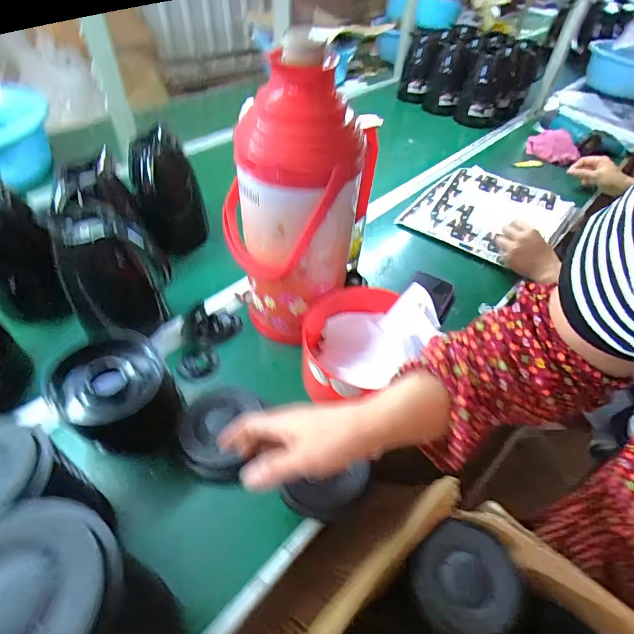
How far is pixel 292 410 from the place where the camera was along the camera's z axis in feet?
1.19

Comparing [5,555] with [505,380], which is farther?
[505,380]

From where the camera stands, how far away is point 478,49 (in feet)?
4.11

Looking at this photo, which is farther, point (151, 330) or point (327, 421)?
point (151, 330)

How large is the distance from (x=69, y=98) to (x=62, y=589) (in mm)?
1712

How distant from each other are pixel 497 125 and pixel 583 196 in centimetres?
53.0

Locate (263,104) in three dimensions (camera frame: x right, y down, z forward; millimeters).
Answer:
(-54, -217, 393)

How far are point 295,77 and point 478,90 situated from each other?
132.1cm

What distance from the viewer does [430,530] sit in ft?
1.65

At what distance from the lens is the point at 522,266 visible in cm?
74.1

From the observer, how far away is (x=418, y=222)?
0.89m

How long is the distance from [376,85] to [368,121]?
1363mm

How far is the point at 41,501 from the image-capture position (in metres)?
0.28

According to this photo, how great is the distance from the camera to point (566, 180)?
1022 mm

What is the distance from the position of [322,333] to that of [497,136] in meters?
1.12

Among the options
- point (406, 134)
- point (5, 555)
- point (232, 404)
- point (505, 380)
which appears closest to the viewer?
point (5, 555)

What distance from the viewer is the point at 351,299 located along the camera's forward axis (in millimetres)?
567

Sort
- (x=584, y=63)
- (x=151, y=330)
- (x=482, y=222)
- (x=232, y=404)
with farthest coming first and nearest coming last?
(x=584, y=63) > (x=482, y=222) > (x=151, y=330) > (x=232, y=404)

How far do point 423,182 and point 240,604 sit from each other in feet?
3.15

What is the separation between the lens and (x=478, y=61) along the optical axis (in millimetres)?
1238

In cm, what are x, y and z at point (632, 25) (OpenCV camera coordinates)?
(150.3, -139.0, 183.5)

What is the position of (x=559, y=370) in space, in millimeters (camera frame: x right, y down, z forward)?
(215, 48, 341)

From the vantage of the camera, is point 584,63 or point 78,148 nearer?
point 78,148
